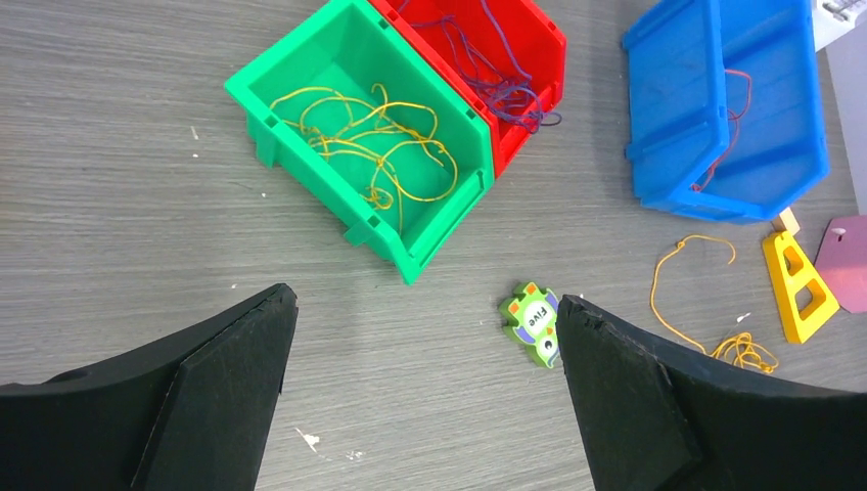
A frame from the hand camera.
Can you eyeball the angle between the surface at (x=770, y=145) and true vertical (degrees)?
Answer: 0
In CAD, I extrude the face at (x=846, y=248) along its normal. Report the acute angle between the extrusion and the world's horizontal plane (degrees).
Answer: 9
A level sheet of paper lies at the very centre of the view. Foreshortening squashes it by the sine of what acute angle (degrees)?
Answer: 67
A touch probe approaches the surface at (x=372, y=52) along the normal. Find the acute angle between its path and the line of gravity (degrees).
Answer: 88
